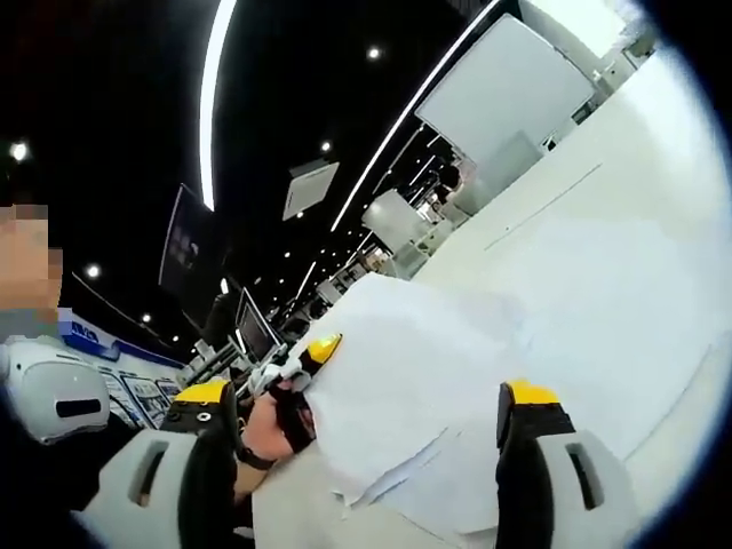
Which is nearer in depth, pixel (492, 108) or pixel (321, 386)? Pixel (321, 386)
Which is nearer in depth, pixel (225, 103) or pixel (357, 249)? Pixel (225, 103)
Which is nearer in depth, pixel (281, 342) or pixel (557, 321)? Pixel (557, 321)
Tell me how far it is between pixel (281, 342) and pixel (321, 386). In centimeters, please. 52.8 cm
